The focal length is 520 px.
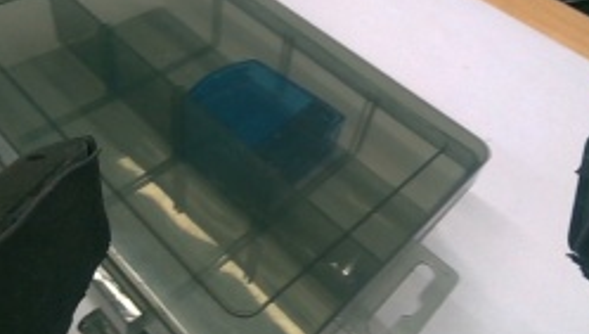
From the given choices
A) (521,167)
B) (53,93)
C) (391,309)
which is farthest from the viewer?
(521,167)

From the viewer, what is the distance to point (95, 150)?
8.3 centimetres

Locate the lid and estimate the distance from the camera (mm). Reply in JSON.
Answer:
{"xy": [259, 112], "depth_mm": 228}

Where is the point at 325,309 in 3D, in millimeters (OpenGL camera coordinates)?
(8, -35, -133)

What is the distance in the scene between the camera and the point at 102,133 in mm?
225

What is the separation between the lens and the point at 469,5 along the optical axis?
0.34 metres

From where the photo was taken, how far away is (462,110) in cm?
27.7

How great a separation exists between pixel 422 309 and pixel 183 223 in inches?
3.74

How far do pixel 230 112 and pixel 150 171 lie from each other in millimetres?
42

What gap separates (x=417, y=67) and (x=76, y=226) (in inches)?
9.77

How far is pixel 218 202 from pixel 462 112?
143 mm

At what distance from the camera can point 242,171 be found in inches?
7.53

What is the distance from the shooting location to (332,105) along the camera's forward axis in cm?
23.0

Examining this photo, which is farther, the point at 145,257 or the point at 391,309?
the point at 391,309

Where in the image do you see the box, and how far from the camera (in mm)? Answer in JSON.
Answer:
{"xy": [348, 254], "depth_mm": 147}

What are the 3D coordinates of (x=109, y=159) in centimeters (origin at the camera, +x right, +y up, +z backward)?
(-7.8, 0.3, -21.7)

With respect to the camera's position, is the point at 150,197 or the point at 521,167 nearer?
the point at 150,197

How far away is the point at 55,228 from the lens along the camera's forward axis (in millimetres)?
72

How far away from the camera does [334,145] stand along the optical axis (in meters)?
0.22
